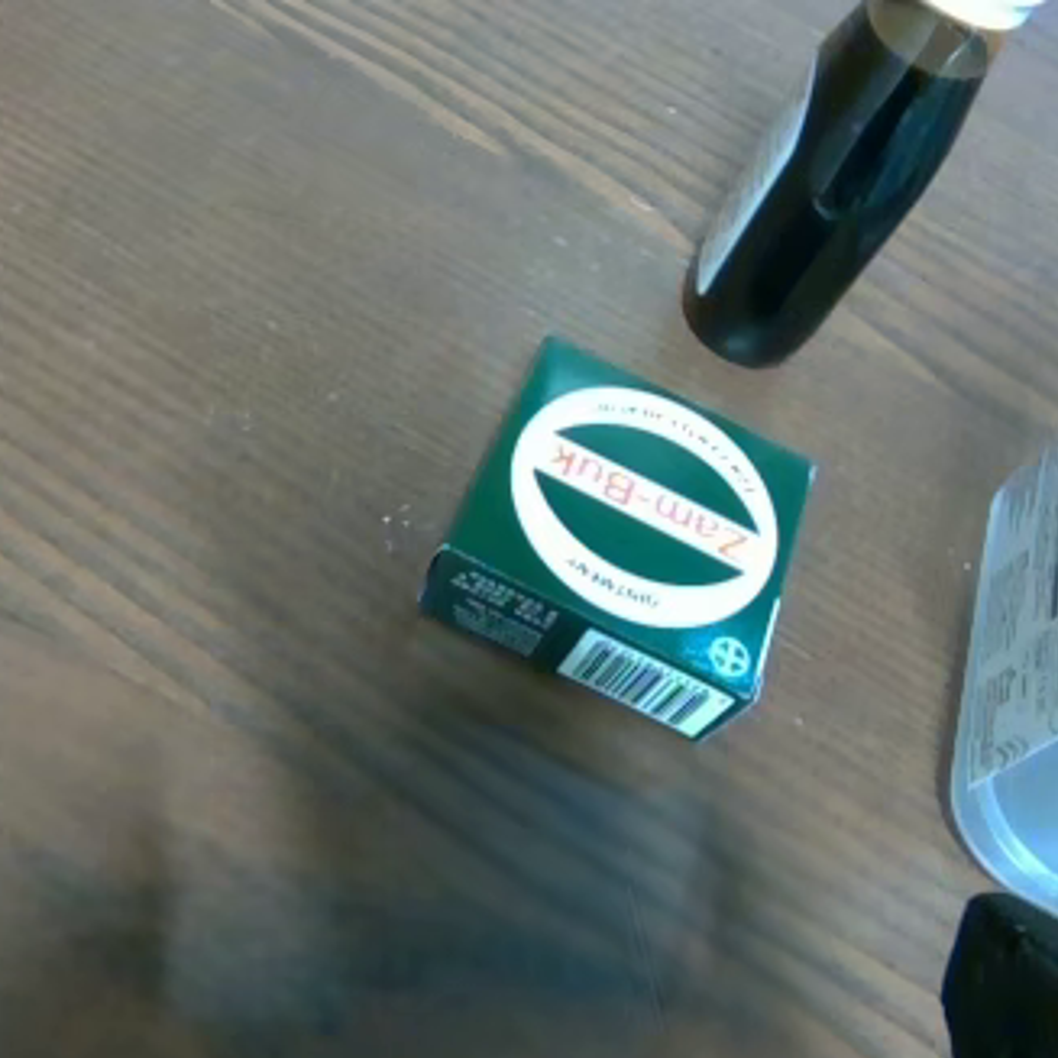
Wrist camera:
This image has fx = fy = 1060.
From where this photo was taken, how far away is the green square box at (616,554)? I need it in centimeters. 20.0 cm.
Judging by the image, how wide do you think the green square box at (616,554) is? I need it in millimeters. 63 mm.
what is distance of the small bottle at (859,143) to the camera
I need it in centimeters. 21.4 cm.
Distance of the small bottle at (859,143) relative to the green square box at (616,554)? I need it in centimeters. 10.1 cm.
